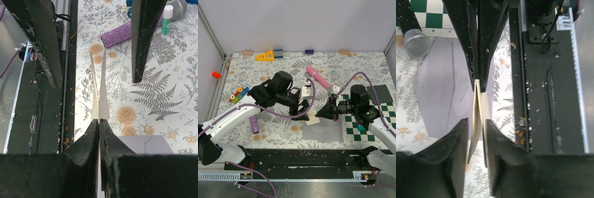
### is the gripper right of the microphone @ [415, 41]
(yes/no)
Yes

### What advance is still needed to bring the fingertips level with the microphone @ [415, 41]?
Around 22.2 centimeters

